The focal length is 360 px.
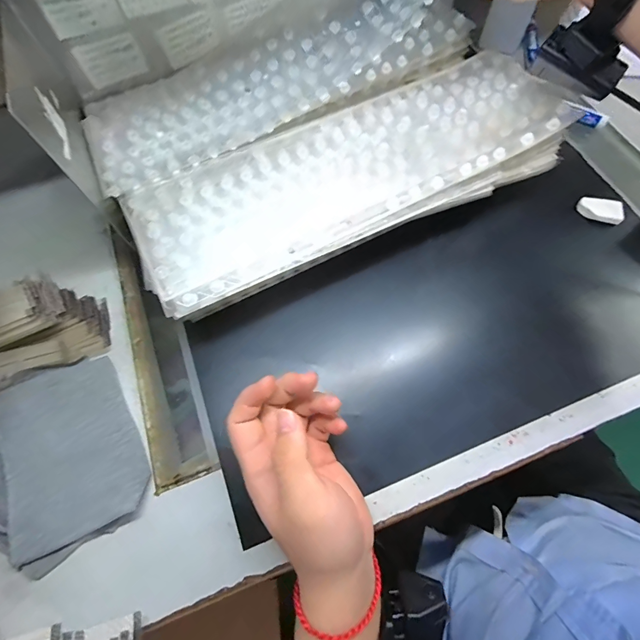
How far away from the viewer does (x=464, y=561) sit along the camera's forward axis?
1.252 feet

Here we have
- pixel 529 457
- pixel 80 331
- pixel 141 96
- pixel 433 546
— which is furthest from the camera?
pixel 433 546

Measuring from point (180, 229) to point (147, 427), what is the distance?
17.3cm

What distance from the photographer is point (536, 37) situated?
1.633ft

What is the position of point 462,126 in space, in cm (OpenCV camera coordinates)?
(13.7, -18.6, 34.7)

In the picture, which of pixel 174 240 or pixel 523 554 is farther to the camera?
pixel 523 554

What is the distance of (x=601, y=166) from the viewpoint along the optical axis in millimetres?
419

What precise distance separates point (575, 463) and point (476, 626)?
0.878ft

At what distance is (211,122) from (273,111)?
0.204ft

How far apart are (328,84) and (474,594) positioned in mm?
521

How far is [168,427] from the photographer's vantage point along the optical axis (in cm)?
31.3

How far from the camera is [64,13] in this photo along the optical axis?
32.0 centimetres

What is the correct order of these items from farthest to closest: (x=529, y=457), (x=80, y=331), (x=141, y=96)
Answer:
(x=141, y=96) → (x=80, y=331) → (x=529, y=457)

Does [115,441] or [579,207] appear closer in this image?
[115,441]

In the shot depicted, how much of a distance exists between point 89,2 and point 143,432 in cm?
38.5

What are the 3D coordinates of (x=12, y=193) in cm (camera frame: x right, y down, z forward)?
(-38.6, -15.8, 45.3)

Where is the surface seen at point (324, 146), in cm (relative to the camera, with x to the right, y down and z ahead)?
(0.4, -16.3, 33.9)

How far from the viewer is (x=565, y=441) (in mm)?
294

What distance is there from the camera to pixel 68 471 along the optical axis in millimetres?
279

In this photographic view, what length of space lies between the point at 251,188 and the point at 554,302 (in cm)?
33.0

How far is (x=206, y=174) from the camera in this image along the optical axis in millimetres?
329

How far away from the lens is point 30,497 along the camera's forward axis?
27.4cm

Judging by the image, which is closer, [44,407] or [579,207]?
[44,407]
